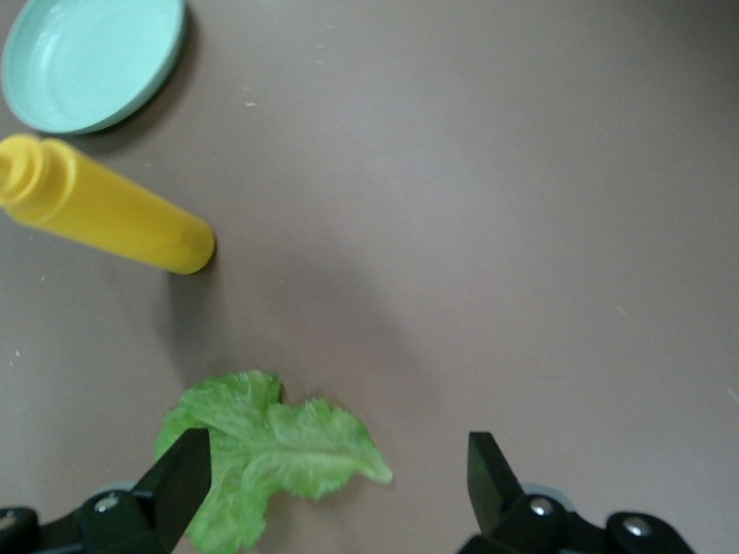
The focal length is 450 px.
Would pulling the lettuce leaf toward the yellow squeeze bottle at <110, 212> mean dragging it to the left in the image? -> yes
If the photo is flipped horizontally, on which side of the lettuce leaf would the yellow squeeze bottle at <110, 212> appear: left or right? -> right
